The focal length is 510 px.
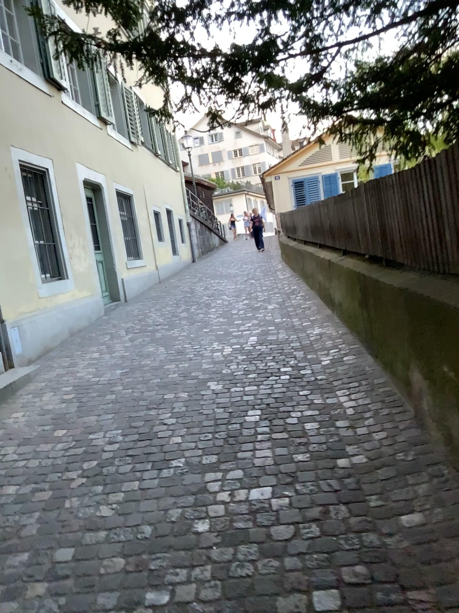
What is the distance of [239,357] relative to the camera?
4820 mm

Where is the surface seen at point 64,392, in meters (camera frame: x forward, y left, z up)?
(4.31, 1.38, -0.78)

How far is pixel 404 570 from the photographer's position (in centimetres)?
184

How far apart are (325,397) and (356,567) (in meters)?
1.68

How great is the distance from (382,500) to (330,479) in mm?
305

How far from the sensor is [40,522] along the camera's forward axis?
241cm

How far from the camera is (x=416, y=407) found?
113 inches

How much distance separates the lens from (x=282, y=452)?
9.30 ft

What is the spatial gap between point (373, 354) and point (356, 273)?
27.3 inches

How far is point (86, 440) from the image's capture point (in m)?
3.29

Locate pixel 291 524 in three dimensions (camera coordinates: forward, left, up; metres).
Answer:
(2.18, -0.27, -0.96)

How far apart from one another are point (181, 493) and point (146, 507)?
19cm

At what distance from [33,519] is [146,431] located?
1001 mm

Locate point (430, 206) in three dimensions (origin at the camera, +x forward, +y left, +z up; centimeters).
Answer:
(267, -106, 49)

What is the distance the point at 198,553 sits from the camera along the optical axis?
2.06m

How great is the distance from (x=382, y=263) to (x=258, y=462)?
72.3 inches

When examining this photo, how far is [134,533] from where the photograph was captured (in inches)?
88.3

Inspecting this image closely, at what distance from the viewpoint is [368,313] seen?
4047 millimetres
